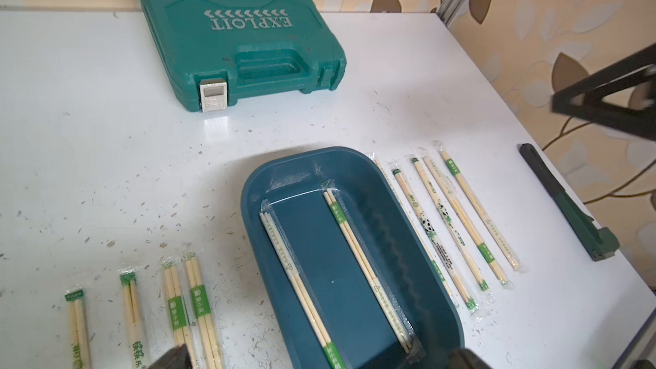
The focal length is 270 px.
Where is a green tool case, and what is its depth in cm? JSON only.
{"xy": [245, 39], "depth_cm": 34.9}
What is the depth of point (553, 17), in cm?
54.1
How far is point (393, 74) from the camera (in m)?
0.499
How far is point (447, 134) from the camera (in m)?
0.473
